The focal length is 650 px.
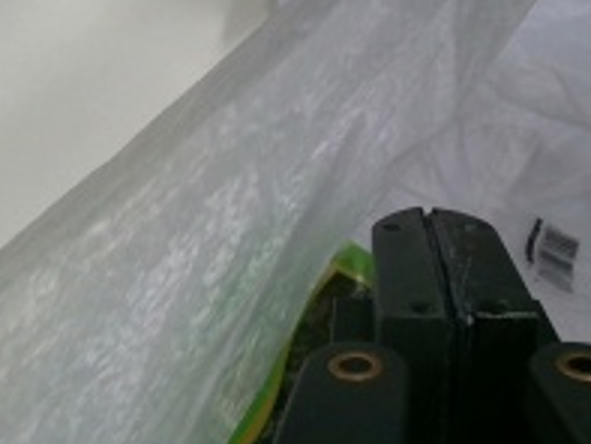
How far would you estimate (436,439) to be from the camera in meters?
0.080

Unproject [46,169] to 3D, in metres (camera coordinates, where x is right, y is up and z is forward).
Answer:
(-0.107, 0.022, 0.297)

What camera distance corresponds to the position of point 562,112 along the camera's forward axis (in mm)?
322

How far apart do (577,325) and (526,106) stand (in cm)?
11.5

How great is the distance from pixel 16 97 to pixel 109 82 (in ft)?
0.133

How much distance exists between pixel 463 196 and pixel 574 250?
0.190 ft

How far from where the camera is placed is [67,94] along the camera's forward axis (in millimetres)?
315

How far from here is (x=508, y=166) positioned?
309mm

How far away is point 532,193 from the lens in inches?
11.98

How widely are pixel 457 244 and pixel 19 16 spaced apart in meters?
0.297

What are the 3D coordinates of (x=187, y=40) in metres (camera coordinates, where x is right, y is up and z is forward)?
(-0.053, 0.090, 0.337)

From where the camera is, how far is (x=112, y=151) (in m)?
0.305

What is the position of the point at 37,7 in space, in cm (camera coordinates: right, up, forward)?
(-12.3, 10.3, 33.3)

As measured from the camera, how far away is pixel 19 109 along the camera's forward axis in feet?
1.011

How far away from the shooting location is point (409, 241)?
0.101 m

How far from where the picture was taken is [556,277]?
0.287 metres

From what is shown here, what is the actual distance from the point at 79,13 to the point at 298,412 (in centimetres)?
31.3

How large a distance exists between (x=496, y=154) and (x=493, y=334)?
249 millimetres
